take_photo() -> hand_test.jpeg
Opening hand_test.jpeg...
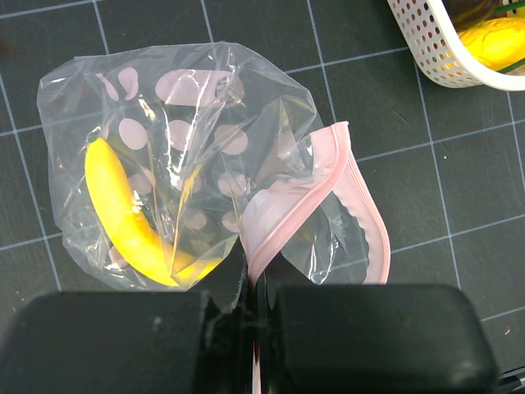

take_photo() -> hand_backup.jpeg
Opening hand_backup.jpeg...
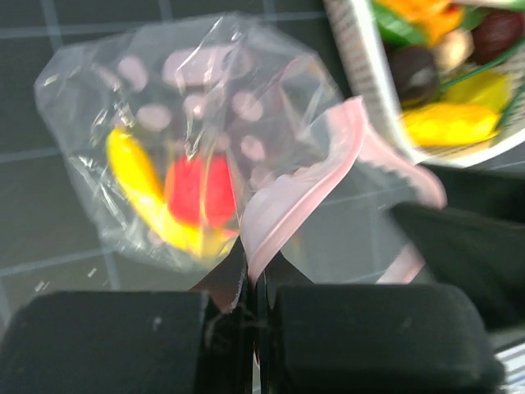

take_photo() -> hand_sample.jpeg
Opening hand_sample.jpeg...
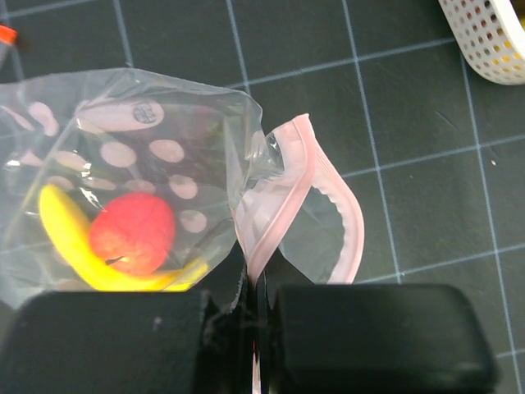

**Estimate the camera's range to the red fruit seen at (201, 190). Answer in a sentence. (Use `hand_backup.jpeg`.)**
The photo places the red fruit seen at (201, 190) at a depth of 0.303m.

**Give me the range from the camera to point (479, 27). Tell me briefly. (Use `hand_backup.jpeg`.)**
Point (479, 27) lies at roughly 0.355m from the camera.

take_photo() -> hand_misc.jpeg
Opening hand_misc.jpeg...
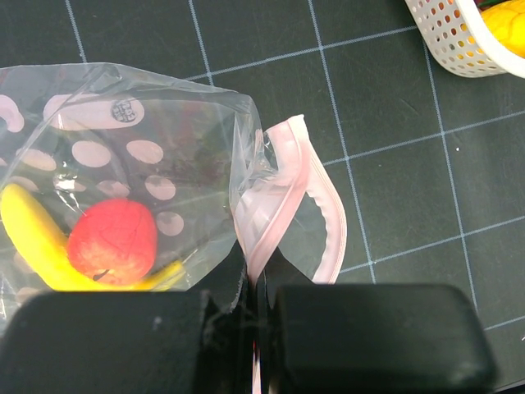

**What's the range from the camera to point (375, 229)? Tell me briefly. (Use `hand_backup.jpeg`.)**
In camera coordinates, point (375, 229) has a depth of 0.419m.

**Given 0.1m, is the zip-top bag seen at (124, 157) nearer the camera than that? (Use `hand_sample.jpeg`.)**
No.

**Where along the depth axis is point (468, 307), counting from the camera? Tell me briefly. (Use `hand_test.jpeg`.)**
Point (468, 307) sits 0.033m from the camera.

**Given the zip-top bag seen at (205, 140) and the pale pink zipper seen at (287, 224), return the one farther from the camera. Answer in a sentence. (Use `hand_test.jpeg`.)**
Depth comparison of the zip-top bag seen at (205, 140) and the pale pink zipper seen at (287, 224): the farther is the zip-top bag.

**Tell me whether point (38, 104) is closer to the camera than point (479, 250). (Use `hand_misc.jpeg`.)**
Yes.

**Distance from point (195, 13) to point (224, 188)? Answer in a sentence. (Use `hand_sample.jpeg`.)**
The actual distance between point (224, 188) and point (195, 13) is close to 0.168m.

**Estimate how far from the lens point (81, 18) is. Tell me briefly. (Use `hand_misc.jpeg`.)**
The photo places point (81, 18) at a depth of 0.278m.

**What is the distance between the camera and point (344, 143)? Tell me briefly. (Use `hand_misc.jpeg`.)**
Measured from the camera, point (344, 143) is 0.312m away.

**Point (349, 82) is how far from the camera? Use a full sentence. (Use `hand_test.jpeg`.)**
The distance between the camera and point (349, 82) comes out to 0.344m.

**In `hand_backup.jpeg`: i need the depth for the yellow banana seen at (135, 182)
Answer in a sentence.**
From the look of it, the yellow banana seen at (135, 182) is 0.303m from the camera.

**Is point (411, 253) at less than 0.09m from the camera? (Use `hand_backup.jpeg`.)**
No.

